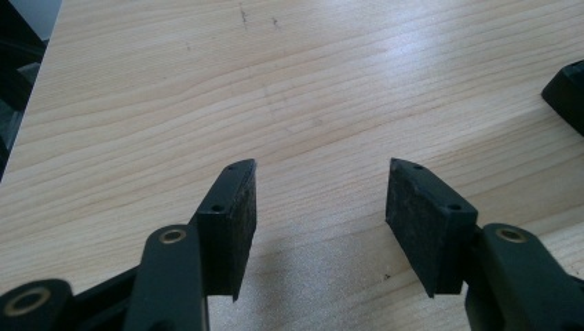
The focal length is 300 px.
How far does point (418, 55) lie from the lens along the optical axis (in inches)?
7.08

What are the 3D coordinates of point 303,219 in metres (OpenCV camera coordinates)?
(0.005, 0.024, 0.129)

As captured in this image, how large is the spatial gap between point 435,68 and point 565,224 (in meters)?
0.100

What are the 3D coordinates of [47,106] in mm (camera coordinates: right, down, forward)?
(-157, -37, 190)

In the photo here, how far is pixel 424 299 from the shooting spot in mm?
106

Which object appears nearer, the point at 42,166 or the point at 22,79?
the point at 42,166

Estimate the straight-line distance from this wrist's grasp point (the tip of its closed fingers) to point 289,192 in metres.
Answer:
0.026

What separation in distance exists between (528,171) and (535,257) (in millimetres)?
92

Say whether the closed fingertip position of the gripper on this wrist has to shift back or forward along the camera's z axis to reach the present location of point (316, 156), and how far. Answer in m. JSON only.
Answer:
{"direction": "forward", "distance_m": 0.033}

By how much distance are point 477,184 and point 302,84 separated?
0.104m

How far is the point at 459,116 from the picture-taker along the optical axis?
0.151m

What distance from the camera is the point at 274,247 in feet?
0.405

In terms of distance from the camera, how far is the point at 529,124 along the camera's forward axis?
14.3 cm

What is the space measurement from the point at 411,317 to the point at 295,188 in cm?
6.8

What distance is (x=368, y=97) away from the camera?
6.49 inches

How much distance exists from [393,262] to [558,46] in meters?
0.167

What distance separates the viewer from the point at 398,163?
0.094m

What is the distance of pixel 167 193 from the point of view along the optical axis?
0.471ft

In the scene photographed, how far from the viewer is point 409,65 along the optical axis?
176mm

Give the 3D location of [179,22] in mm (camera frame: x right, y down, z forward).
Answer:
(-87, -110, 229)

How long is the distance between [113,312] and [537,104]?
0.193 metres

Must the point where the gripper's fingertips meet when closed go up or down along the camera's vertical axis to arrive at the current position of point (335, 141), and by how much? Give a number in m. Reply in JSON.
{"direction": "up", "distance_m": 0.019}

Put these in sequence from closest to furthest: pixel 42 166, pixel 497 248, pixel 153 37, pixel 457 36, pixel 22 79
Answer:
pixel 497 248 → pixel 42 166 → pixel 457 36 → pixel 153 37 → pixel 22 79

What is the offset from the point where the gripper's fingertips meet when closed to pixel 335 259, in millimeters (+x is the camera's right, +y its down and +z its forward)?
(7, 30, 4)

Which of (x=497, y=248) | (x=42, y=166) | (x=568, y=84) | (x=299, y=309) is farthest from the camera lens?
(x=42, y=166)

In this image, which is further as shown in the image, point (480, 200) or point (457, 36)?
point (457, 36)

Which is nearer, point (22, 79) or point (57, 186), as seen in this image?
point (57, 186)
